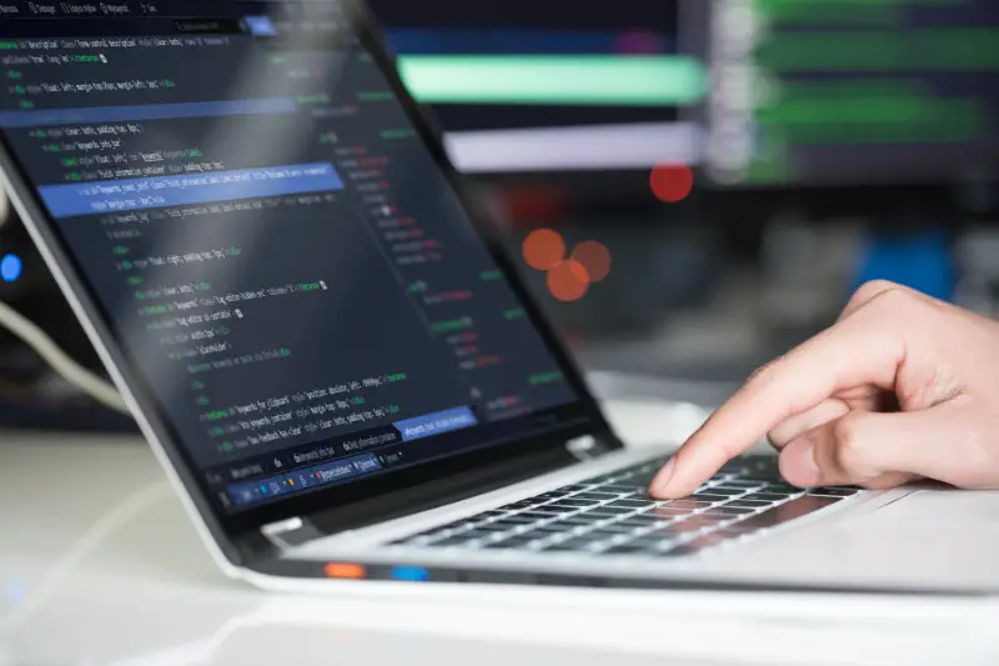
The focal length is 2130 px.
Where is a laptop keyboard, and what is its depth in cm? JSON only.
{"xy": [641, 516], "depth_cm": 66.4}
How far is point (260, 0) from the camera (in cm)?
78.4
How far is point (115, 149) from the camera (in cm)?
68.5
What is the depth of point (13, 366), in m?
0.918
